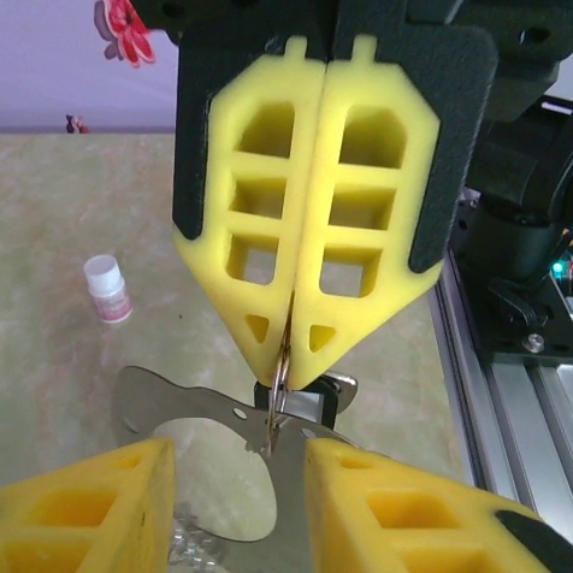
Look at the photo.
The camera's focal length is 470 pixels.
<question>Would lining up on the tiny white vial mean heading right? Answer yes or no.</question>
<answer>No.</answer>
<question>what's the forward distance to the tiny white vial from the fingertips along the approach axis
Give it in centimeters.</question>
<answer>~24.5 centimetres.</answer>
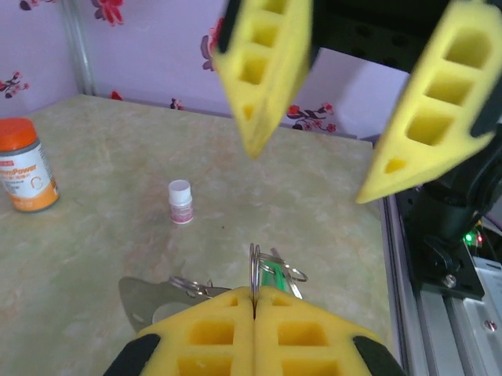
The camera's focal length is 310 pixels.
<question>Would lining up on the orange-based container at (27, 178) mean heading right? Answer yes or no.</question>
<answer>No.</answer>
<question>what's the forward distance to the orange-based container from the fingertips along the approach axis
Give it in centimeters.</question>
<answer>~24.8 centimetres.</answer>
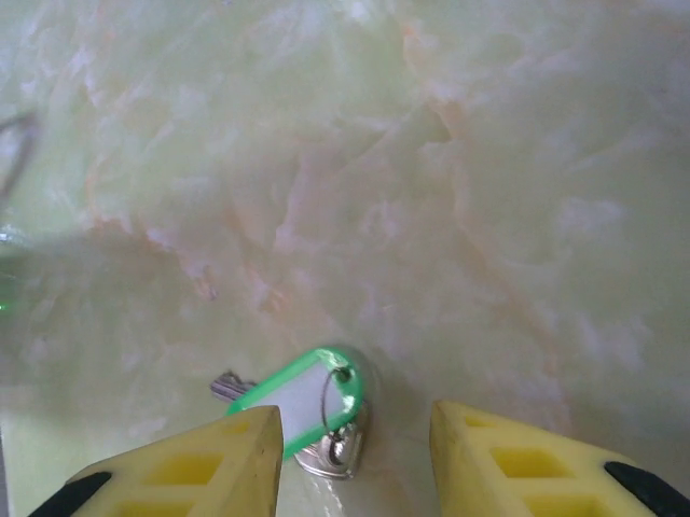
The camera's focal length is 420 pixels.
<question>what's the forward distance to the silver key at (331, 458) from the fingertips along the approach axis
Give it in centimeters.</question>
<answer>~1.2 centimetres.</answer>
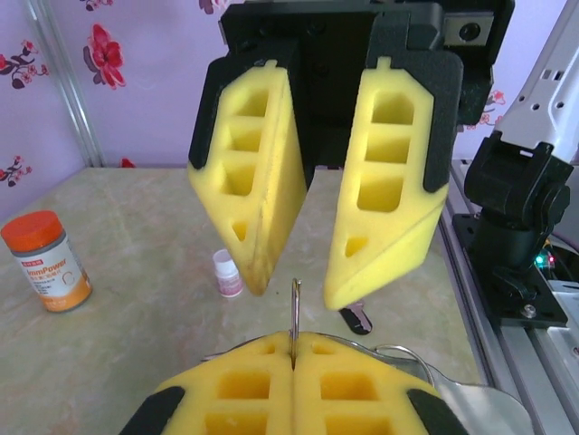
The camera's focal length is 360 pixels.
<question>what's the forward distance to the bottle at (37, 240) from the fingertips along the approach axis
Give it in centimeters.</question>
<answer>~22.8 centimetres.</answer>
